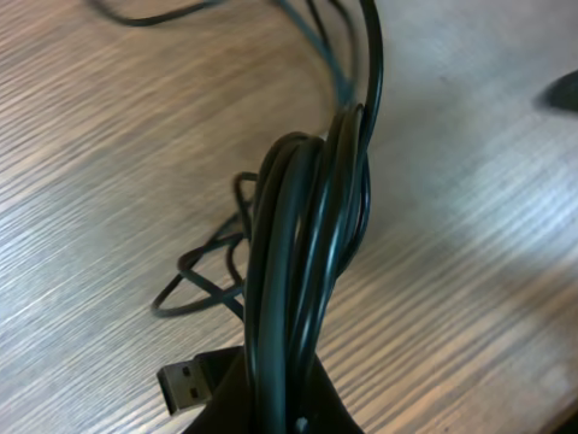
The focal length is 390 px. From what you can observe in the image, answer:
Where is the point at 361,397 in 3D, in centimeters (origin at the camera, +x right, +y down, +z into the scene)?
(4.8, 11.8, 25.6)

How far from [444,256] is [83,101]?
22.9 centimetres

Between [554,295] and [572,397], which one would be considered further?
[572,397]

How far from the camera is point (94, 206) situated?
0.643ft

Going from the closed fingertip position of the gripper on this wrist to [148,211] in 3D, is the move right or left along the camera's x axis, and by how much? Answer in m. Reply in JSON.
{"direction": "left", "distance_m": 0.071}

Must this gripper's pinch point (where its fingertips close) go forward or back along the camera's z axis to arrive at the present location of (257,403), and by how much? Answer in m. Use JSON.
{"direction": "back", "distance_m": 0.034}

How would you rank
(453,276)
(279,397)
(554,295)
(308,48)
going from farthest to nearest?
(554,295) → (453,276) → (308,48) → (279,397)

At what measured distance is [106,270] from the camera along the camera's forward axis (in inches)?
7.95

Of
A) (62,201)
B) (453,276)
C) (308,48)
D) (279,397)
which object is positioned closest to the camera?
(279,397)

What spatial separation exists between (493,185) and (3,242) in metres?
0.287

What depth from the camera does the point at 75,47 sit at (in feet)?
0.603

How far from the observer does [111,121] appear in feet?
0.632

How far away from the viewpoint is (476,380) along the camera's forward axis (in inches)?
11.03

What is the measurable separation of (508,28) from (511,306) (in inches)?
7.33

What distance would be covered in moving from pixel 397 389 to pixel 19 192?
25.3 cm

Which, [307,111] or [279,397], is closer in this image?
[279,397]

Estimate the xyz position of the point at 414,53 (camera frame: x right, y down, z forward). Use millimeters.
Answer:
(74, -97, 232)

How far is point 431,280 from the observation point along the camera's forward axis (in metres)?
0.257

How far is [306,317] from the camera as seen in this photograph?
68 mm

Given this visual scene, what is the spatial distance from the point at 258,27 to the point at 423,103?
10.7cm

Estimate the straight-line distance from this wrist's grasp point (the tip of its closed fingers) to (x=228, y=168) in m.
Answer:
0.135

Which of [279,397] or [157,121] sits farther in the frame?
[157,121]

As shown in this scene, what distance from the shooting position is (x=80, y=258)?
197 mm

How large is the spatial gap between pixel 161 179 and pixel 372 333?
0.524 ft

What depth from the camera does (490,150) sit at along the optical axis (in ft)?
0.838

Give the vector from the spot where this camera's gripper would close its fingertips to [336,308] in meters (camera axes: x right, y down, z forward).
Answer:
(0.032, 0.022, 0.146)

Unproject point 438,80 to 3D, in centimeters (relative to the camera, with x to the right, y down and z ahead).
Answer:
(9.1, -8.3, 23.8)
